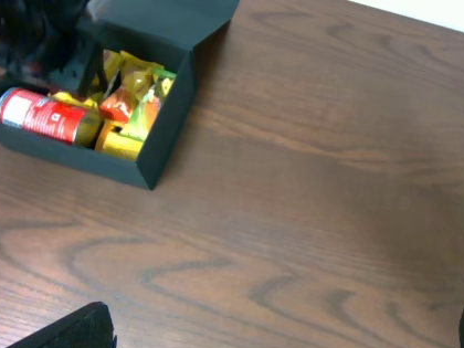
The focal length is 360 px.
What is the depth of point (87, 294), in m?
0.418
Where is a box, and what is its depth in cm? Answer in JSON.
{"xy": [179, 23], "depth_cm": 59.3}
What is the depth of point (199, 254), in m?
0.452
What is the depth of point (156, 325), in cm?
41.5
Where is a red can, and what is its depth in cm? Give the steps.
Location: (27, 111)
Opposite edges: (43, 133), (53, 99)
Apparent size = sqrt((53 - 43)^2 + (133 - 99)^2) = 35 px
Physical size ≈ 4.3 cm
Depth = focal length * physical size / apparent size = 360 * 4.3 / 35 = 44.2 cm
